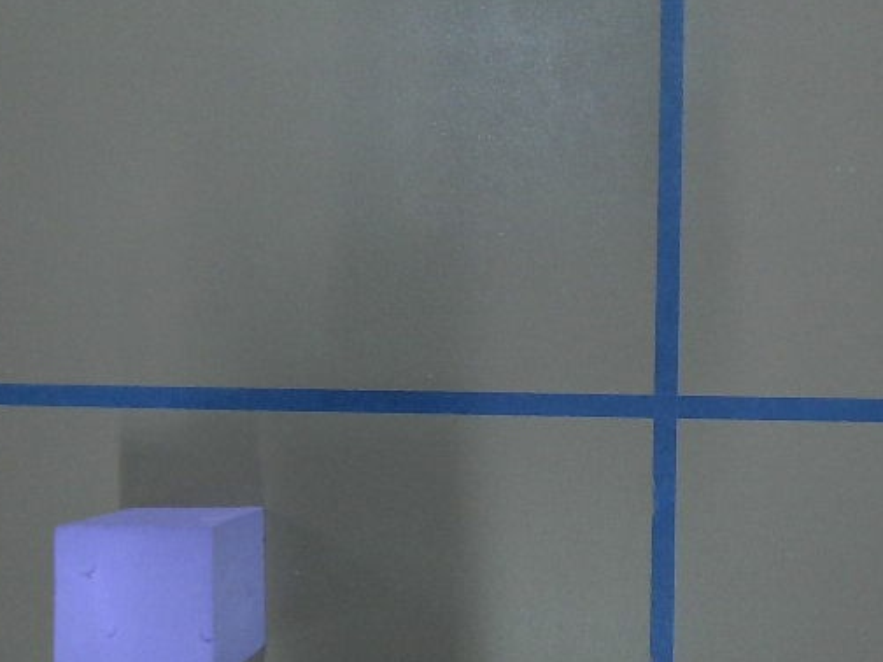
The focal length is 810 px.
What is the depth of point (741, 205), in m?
0.353
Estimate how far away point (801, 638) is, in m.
0.347
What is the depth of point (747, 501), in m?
0.350
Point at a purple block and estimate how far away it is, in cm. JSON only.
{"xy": [156, 587], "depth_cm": 29.9}
